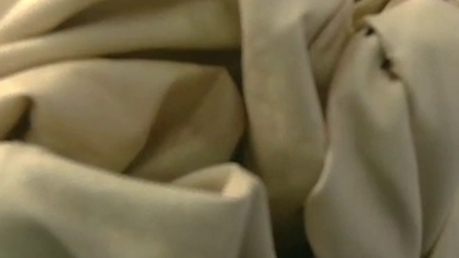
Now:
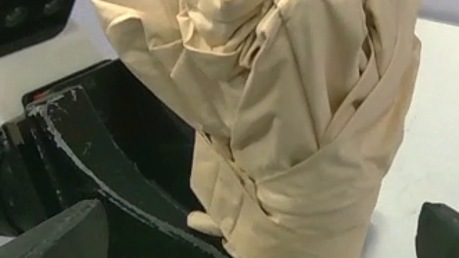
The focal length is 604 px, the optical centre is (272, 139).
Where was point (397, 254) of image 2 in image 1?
out of view
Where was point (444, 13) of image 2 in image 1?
hidden
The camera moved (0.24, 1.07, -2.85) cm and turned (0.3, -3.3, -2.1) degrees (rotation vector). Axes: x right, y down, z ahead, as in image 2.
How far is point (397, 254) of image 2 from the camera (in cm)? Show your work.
In image 1: out of view, so can't triangulate
Estimated depth: about 67.4 cm
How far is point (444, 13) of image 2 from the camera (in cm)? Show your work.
In image 1: hidden, so can't triangulate
Estimated depth: about 88.4 cm
